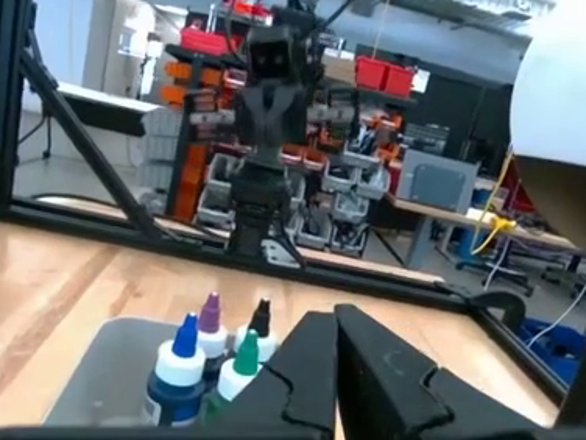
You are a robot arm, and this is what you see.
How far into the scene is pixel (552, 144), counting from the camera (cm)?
About 27.8 centimetres

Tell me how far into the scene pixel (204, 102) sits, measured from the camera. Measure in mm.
About 531 millimetres

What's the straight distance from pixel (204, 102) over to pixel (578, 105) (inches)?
About 14.4 inches

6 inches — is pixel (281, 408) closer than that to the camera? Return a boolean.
True

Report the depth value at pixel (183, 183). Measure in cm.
About 261.4 centimetres

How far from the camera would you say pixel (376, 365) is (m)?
About 0.075 metres

